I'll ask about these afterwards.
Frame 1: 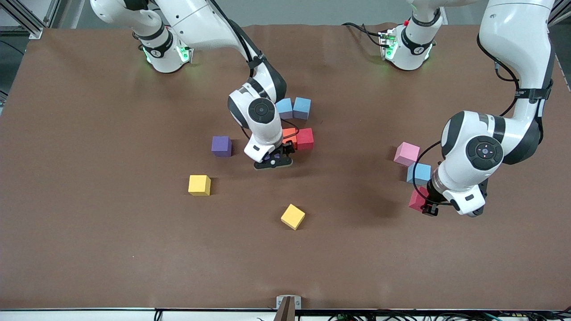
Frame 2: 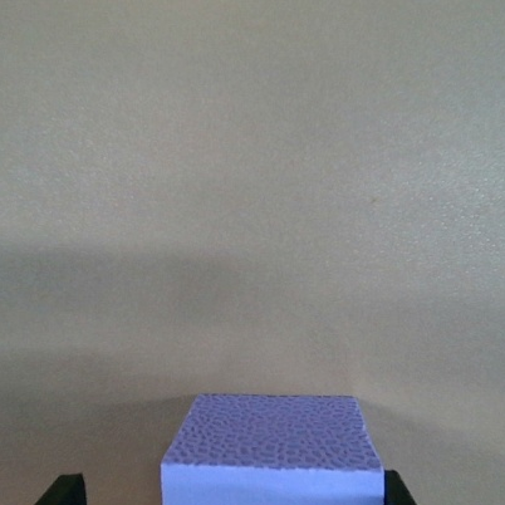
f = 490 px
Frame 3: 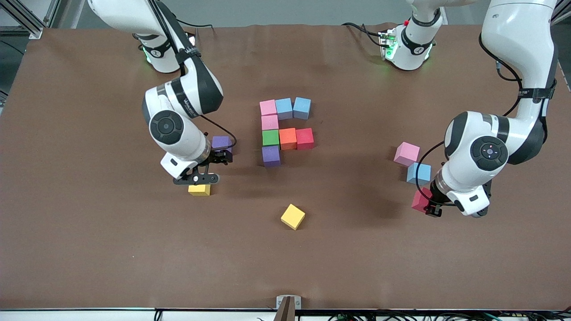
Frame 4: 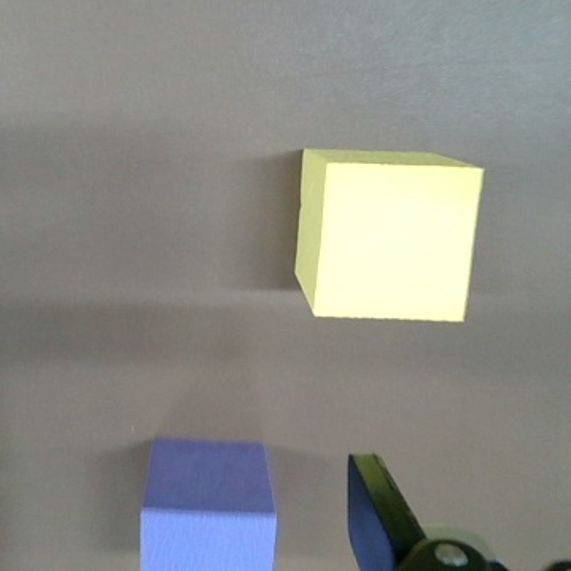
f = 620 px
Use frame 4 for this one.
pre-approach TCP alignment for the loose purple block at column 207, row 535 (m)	right: 0.012; down: 0.084
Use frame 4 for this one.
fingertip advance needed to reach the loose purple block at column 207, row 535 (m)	0.102
